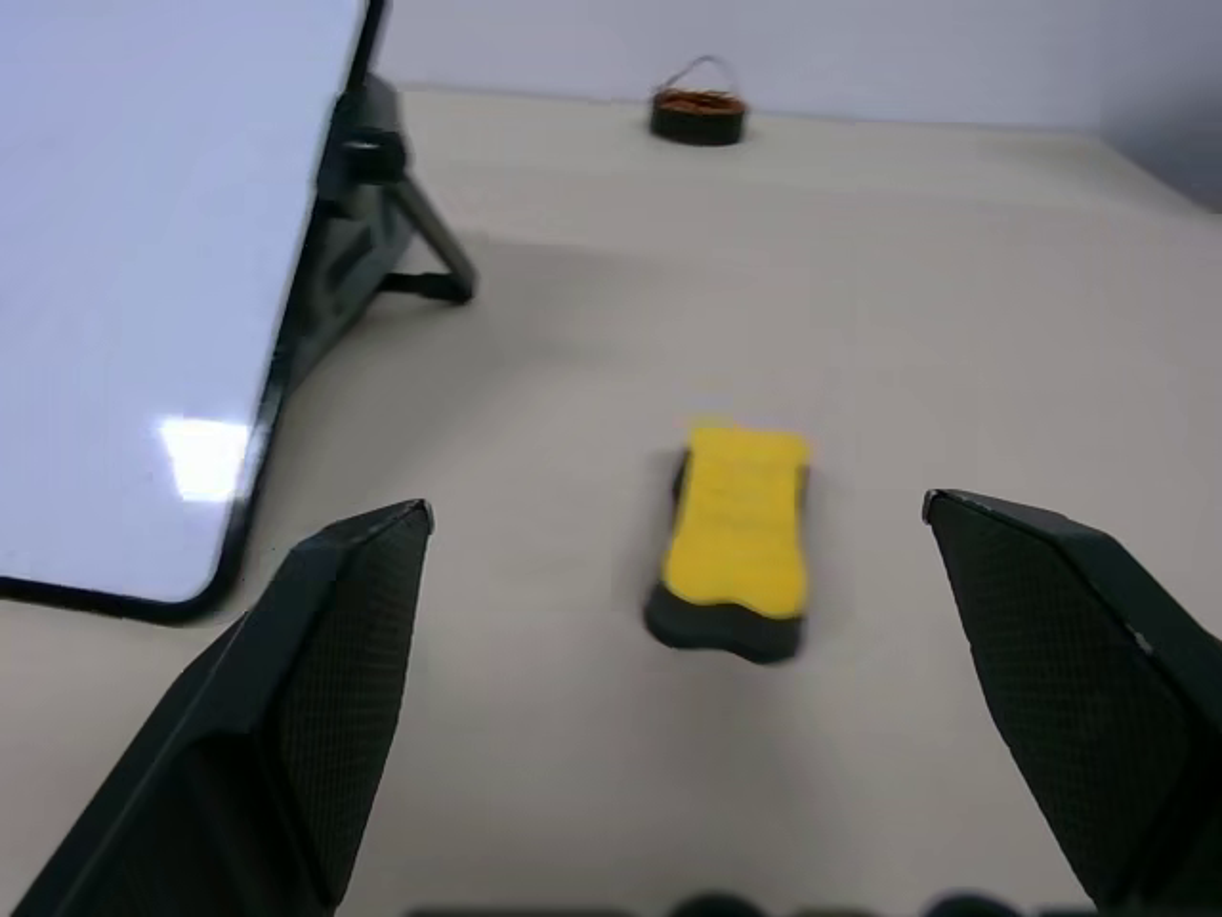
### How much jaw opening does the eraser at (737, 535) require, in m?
0.034m.

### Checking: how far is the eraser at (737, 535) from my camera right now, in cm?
19.4cm.

